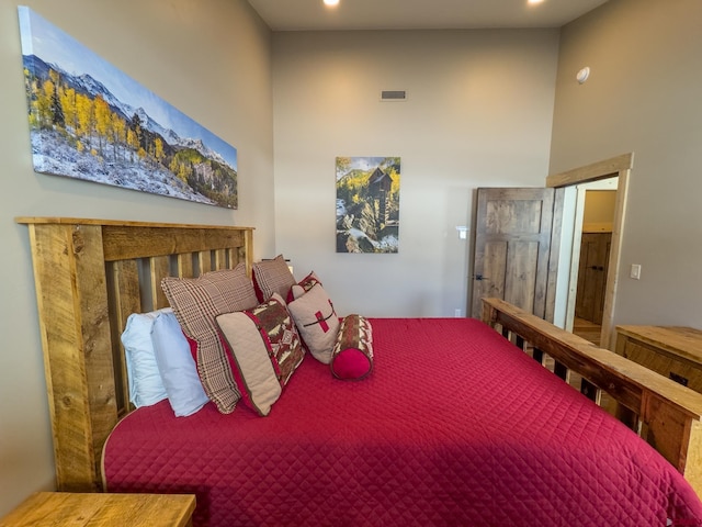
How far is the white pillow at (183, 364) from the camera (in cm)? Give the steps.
Endpoints: (158, 314), (193, 414)
True size ≈ 39.6 cm
Size in pixels = sqrt((193 - 158)^2 + (414 - 314)^2) = 106 px
Focal length ≈ 290 px
Distance = focal length * true size / size in pixels = 290 * 39.6 / 106 = 108.3 cm
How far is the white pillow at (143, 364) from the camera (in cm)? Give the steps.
Endpoints: (145, 313), (141, 407)
True size ≈ 36.6 cm
Size in pixels = sqrt((145 - 141)^2 + (407 - 313)^2) = 94 px
Distance = focal length * true size / size in pixels = 290 * 36.6 / 94 = 112.9 cm
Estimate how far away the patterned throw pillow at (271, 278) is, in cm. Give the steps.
Endpoints: (281, 254), (281, 296)
True size ≈ 26.5 cm
Size in pixels = 296 - 254 = 42 px
Distance = focal length * true size / size in pixels = 290 * 26.5 / 42 = 183.0 cm
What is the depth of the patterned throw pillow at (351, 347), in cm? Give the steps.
Endpoints: (361, 315), (347, 380)
True size ≈ 30.2 cm
Size in pixels = sqrt((361 - 347)^2 + (380 - 315)^2) = 66 px
Distance = focal length * true size / size in pixels = 290 * 30.2 / 66 = 132.7 cm
